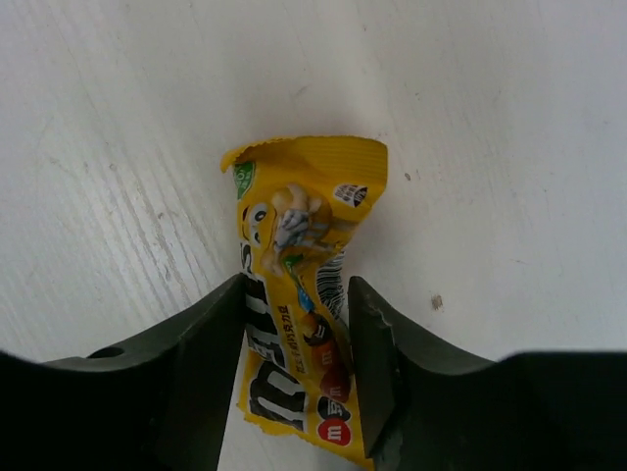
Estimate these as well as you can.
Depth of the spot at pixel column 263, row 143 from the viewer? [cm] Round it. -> The camera is 12 cm from the spot at pixel column 263, row 143.
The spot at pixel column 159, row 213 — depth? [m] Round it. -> Maybe 0.14 m.
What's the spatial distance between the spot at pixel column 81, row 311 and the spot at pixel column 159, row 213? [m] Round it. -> Around 0.05 m, point to point.
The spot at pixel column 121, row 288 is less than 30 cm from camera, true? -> yes
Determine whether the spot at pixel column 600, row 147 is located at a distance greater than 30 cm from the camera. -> no
